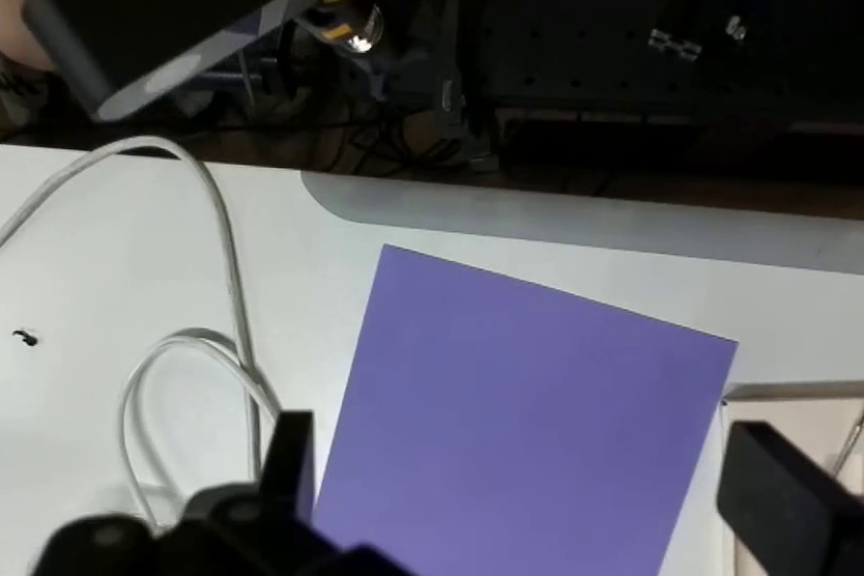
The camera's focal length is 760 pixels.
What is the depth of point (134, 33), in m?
0.201
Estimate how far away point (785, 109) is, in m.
0.488
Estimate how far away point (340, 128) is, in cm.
132.0
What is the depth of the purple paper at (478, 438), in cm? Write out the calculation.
Actual span ≈ 26.0 cm
Endpoints: (343, 400), (685, 498)
Span in the image = √((685 - 343)² + (498 - 400)²) = 356 px
Distance from the camera = focal length · actual span / span in the image = 760 · 26.0 / 356 = 55.5 cm
